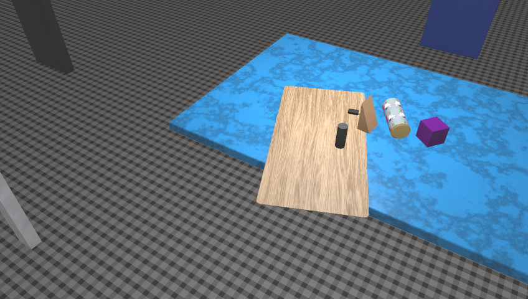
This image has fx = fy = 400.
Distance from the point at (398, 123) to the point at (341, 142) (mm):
167 millimetres
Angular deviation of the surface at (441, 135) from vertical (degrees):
0°
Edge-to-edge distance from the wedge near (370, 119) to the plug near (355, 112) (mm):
22 millimetres
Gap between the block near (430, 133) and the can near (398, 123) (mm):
25 millimetres
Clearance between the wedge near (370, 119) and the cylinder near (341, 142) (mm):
82 millimetres
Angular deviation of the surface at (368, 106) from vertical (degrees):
23°
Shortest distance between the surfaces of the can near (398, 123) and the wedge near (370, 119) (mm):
25 millimetres
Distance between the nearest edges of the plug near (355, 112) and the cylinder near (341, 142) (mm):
141 millimetres
